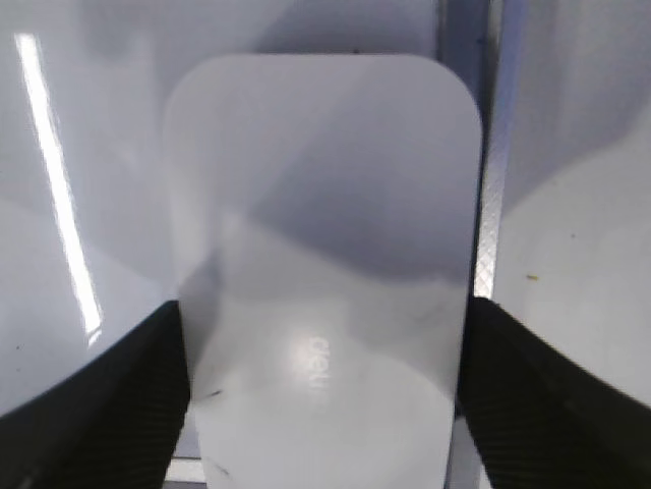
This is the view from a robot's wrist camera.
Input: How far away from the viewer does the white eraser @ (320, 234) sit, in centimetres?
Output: Its depth is about 10.0 cm.
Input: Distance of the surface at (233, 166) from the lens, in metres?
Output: About 0.098 m from the camera.
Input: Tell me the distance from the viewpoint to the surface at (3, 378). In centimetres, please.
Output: Approximately 16.1 cm.
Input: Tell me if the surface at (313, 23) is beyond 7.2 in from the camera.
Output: no
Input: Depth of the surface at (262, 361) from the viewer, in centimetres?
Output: About 11.1 cm.
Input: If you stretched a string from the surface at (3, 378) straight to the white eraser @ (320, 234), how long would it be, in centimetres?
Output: The distance is about 12.8 cm.
